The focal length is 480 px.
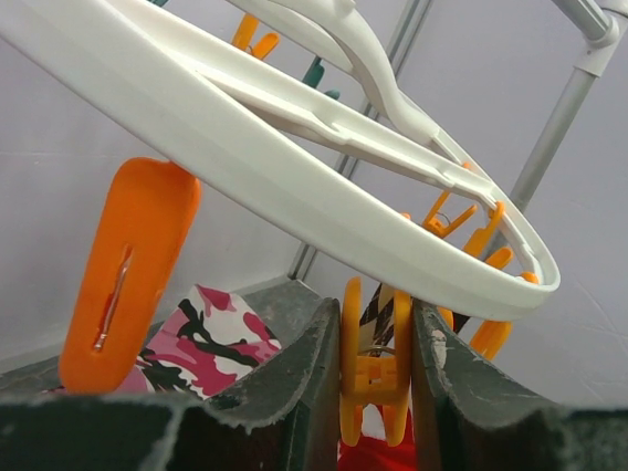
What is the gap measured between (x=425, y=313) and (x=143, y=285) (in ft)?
0.229

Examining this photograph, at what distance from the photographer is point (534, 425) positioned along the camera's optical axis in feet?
0.116

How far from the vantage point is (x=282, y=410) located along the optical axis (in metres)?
0.067

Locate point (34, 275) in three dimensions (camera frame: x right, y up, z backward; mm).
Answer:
(-293, -44, -551)

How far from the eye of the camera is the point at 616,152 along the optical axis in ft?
2.093

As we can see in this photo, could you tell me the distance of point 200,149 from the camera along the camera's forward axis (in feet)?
0.315

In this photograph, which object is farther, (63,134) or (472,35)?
(472,35)

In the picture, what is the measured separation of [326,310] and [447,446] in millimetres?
66

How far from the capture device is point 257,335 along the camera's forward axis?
690mm

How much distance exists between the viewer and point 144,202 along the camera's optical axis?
0.118 meters

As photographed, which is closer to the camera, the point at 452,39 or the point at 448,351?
the point at 448,351

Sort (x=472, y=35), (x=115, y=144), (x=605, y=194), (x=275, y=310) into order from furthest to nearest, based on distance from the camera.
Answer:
(x=275, y=310)
(x=472, y=35)
(x=605, y=194)
(x=115, y=144)

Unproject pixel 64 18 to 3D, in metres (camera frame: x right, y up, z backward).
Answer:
(-0.043, 0.038, -0.091)

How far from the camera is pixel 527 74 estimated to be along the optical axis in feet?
2.287

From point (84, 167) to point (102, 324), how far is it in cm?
45.7

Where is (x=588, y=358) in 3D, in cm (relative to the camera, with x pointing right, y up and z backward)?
(42.8, -19.3, -68.6)

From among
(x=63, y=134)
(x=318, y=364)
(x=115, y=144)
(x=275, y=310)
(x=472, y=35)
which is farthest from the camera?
(x=275, y=310)

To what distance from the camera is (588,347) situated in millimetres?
685

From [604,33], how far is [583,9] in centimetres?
5.5

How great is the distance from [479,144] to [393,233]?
0.708 meters

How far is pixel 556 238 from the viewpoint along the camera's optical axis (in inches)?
27.43

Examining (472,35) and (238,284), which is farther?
(238,284)

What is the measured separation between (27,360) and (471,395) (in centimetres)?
61.1
